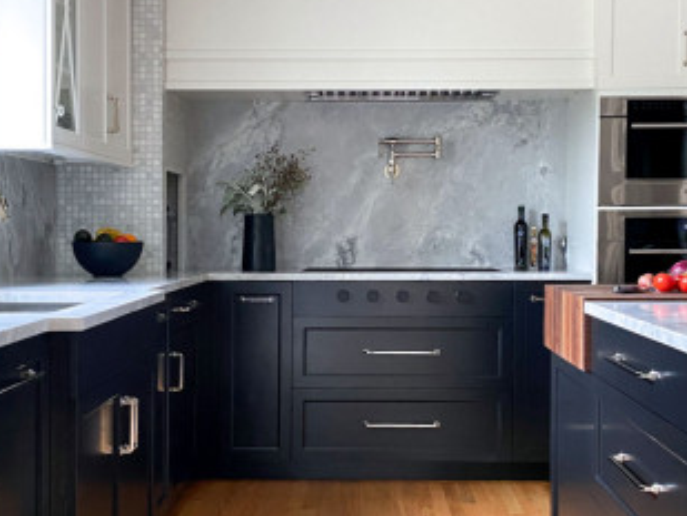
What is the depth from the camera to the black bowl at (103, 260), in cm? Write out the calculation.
Opposite edges: (72, 252), (142, 252)
Actual size across the line of sight ≈ 25.8 cm
Size in pixels = 142 − 72 = 70 px
Focal length ≈ 1080 px
Depth = focal length × actual size ÷ size in pixels = 1080 × 25.8 ÷ 70 = 398.1 cm
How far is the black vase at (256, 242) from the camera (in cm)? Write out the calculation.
Opposite edges: (259, 212), (259, 273)
Actual size across the line of sight ≈ 27.3 cm
Size in pixels = 273 − 212 = 61 px
Depth = focal length × actual size ÷ size in pixels = 1080 × 27.3 ÷ 61 = 483.3 cm
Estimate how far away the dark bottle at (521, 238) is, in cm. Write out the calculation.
Opposite edges: (521, 205), (521, 271)
Actual size across the line of sight ≈ 30.4 cm
Size in pixels = 271 − 205 = 66 px
Depth = focal length × actual size ÷ size in pixels = 1080 × 30.4 ÷ 66 = 497.5 cm
